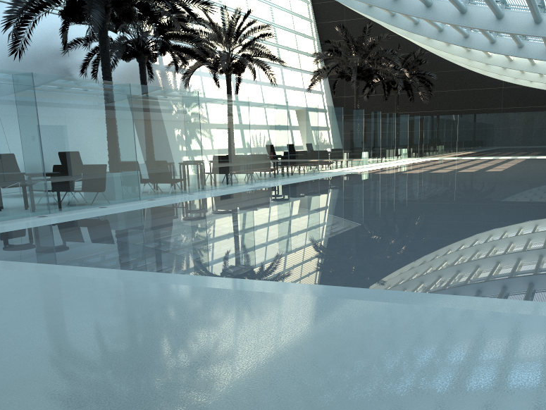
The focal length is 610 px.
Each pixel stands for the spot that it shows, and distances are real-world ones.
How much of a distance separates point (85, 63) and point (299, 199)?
38.1 feet

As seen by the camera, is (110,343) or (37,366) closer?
(37,366)

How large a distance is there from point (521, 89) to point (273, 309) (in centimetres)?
3901

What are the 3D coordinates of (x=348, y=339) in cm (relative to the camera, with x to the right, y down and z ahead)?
(49, 87, 394)

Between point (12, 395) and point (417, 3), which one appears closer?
point (12, 395)

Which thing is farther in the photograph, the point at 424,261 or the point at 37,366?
the point at 424,261

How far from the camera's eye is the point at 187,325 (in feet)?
14.3

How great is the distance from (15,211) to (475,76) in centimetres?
3506

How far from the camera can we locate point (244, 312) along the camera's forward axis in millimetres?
4685

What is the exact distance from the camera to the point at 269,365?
349 cm

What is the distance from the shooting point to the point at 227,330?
4219 mm

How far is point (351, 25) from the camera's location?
44113 millimetres

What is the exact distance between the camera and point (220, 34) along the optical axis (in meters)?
26.5

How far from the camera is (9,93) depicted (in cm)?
1173

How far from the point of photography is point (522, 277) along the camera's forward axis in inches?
226

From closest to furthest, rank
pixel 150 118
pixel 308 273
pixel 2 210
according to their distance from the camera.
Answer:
pixel 308 273
pixel 2 210
pixel 150 118

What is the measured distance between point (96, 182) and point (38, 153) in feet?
5.44

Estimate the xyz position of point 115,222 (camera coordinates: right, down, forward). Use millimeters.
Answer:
(-2798, 332, 11077)

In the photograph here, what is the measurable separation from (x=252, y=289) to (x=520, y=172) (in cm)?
1948

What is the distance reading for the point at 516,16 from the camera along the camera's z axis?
54.5 ft

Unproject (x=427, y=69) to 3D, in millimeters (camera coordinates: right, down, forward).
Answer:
(10161, -8771, 42100)

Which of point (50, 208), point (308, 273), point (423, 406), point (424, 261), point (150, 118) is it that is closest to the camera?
point (423, 406)

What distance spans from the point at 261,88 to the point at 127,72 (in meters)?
11.5
